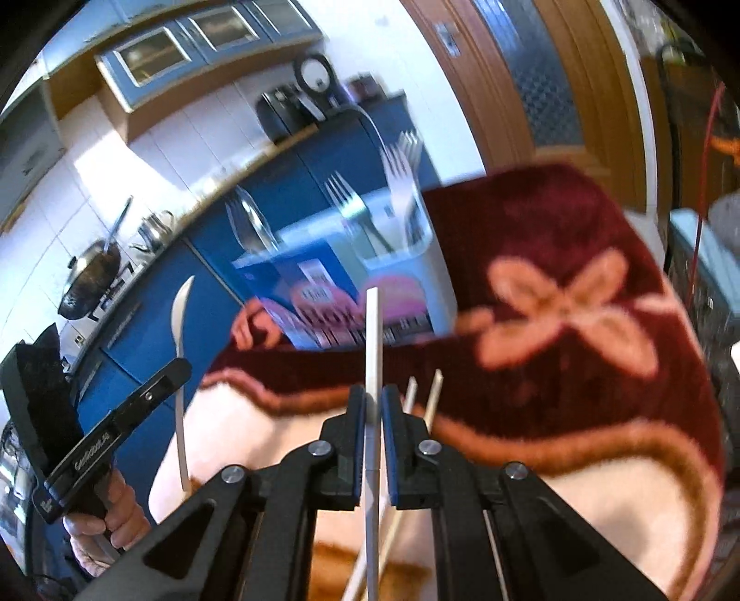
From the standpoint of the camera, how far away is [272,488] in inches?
2.40

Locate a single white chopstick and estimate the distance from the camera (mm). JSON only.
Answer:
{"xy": [373, 342], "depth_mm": 135}

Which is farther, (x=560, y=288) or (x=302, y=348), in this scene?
(x=302, y=348)

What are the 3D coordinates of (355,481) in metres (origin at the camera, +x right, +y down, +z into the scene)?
(-0.004, 0.045, 0.070)

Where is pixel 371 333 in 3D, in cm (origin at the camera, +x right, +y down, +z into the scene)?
(0.0, 0.6, 13.6)

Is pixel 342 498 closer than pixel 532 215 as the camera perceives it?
Yes

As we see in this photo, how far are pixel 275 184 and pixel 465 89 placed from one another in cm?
97.0

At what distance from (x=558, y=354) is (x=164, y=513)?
438 mm

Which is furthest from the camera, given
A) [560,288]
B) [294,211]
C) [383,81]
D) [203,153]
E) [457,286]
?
[383,81]

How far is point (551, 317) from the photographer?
19.9 centimetres

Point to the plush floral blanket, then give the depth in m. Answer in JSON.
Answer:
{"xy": [569, 324], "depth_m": 0.170}

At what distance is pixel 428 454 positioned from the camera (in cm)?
7.6

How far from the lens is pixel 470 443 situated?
15.6 centimetres

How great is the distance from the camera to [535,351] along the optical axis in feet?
0.565

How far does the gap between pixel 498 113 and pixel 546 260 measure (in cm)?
121.2

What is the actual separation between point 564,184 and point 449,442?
1.126 feet

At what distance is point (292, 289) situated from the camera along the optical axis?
226 millimetres

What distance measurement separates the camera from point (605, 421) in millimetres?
115

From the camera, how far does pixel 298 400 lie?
9.93 inches
